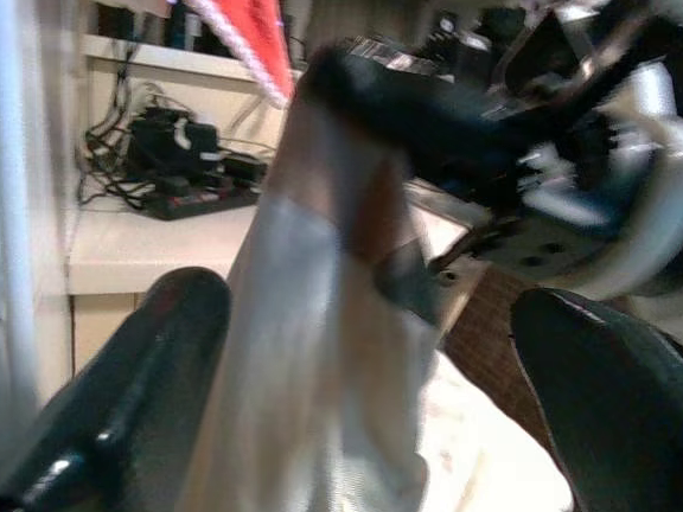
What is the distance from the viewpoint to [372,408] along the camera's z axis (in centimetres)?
15.3

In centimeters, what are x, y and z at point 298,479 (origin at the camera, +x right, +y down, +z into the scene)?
(-1.3, 6.9, 14.5)

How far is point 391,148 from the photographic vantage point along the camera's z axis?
140mm

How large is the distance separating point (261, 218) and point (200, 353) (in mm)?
68

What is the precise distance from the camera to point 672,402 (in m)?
0.063

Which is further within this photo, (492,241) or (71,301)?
(71,301)

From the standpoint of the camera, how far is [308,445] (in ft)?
0.478

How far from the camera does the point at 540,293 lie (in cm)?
9.6

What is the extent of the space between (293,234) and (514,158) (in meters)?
0.066

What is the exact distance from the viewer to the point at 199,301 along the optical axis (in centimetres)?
8.4

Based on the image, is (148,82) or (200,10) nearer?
(200,10)

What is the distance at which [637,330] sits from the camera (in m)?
0.076

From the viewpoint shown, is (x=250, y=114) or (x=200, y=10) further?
(x=250, y=114)

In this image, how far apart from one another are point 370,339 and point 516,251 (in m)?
0.054

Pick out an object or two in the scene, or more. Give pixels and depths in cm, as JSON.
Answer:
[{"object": "hanging white cloth", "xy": [316, 362], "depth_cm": 14.6}]

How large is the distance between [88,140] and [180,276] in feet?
2.265

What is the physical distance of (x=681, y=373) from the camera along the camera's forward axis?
67mm

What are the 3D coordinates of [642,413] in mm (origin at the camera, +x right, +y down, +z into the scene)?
(42, 22, 67)
